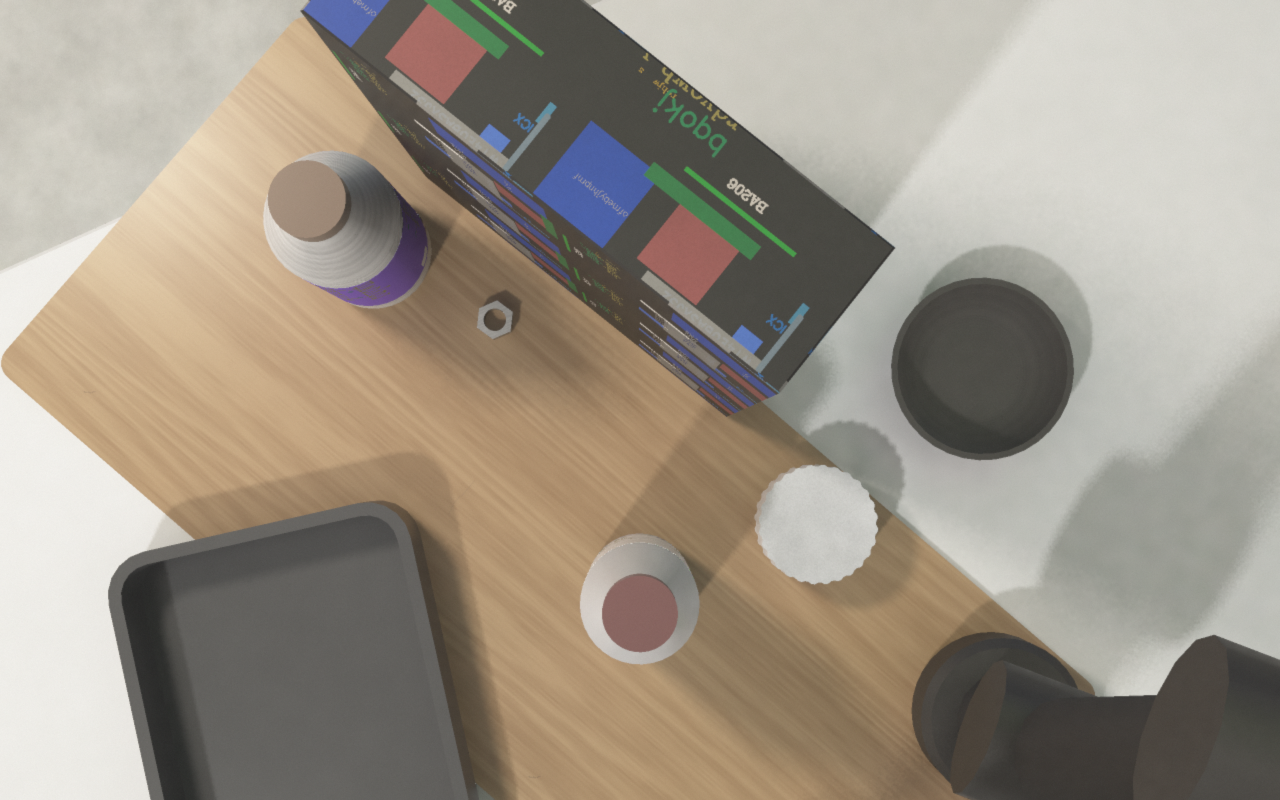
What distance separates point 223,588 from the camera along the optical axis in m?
0.808

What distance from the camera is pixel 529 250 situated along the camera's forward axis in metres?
0.752

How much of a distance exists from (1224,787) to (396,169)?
1.662 ft

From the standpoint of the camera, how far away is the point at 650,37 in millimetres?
823

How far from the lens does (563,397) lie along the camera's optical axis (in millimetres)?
814

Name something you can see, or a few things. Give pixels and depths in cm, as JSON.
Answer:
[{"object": "box", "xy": [613, 180], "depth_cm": 50.9}, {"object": "bowl", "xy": [982, 368], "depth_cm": 81.4}]

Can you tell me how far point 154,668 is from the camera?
31.58 inches

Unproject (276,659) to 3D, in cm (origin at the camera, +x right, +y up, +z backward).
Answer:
(-17.3, -12.3, -80.7)

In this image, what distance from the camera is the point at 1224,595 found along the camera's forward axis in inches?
32.06

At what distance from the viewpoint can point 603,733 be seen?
80.9 cm

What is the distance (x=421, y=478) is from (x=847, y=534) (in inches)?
8.04

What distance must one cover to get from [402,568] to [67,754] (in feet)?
0.603

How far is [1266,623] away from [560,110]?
1.592ft

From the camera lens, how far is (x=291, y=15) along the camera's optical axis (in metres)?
1.629

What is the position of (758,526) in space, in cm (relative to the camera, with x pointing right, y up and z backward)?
(5.6, -5.9, -79.6)
